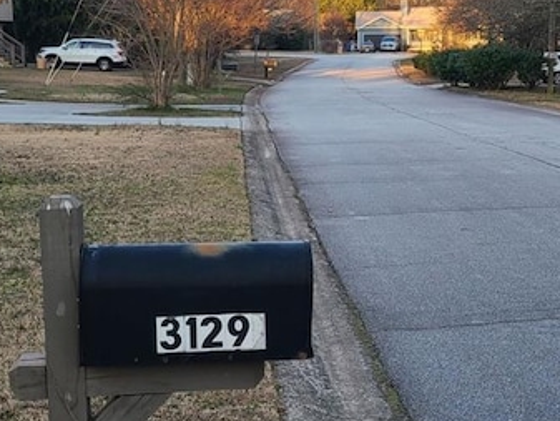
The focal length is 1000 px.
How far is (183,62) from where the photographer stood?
31.5m

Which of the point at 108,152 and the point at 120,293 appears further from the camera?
the point at 108,152

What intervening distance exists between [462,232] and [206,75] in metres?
29.0

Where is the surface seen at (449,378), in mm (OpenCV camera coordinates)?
(879, 871, 5174)

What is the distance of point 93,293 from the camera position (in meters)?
2.52

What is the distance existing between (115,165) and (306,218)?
4.18 metres

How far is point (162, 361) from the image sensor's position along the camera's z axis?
2548 millimetres

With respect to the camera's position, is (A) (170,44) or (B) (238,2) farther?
(B) (238,2)

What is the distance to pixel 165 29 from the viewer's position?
2413 centimetres

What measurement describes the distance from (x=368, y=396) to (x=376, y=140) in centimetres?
1404

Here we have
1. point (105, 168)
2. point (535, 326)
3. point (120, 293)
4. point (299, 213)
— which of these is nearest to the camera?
point (120, 293)

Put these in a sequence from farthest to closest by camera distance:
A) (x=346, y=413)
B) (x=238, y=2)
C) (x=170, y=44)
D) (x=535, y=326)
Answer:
(x=238, y=2) > (x=170, y=44) > (x=535, y=326) > (x=346, y=413)

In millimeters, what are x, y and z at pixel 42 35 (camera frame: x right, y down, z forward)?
(-13316, -9825, 57332)

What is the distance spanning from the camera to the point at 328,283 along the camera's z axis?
24.5ft

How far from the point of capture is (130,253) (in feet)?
8.41

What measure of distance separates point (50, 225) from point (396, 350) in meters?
3.53

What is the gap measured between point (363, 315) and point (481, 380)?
152 centimetres

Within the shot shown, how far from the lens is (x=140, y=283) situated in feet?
8.20

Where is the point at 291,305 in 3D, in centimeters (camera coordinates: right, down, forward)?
(3, 24, 255)

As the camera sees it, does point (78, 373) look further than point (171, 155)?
No

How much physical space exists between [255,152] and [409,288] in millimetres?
9982

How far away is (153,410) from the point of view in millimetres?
2687

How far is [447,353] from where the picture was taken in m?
5.59
